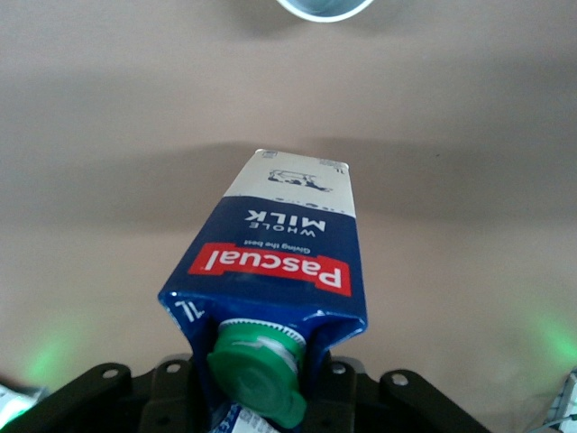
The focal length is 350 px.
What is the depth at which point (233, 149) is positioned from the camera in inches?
14.09

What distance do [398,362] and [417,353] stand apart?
0.110 feet

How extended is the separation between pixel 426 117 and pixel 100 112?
320mm

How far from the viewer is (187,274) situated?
0.111m

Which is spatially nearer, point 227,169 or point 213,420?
point 213,420

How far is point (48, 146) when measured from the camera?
0.350 metres

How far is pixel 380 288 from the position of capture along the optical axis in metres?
0.457

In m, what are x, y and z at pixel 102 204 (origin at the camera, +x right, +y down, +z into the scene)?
(-0.209, -0.018, 0.384)

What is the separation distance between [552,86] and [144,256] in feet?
1.548

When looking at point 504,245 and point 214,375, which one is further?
point 504,245

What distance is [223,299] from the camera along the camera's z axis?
0.342 feet

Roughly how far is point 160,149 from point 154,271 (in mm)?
160

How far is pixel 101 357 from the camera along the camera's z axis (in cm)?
51.0

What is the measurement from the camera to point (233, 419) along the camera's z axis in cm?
11.8

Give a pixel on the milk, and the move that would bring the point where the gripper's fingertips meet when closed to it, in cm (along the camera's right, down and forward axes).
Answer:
(275, 262), offset (0.5, -4.8, -4.4)

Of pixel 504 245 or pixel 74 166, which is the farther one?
pixel 504 245

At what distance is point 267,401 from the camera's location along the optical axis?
0.358ft

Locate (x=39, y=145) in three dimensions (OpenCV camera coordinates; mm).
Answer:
(-254, -75, 349)
